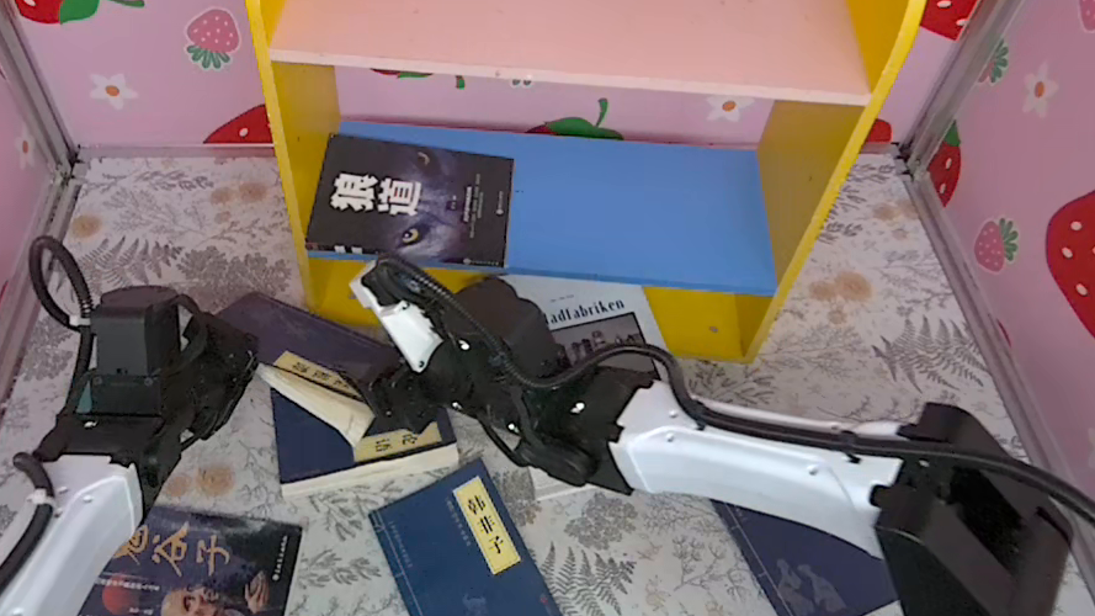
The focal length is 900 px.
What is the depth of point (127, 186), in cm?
120.8
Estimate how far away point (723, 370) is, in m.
1.03
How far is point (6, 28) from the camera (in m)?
1.09
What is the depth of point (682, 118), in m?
1.24
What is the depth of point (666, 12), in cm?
78.2
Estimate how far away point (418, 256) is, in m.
0.93
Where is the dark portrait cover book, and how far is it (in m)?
(202, 596), 0.849 m
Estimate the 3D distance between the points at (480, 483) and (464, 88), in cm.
53.8
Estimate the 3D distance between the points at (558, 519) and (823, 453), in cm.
44.3
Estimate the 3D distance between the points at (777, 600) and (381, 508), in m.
0.39
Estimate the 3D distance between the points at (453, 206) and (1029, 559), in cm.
61.4
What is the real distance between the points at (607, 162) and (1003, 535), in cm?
60.2
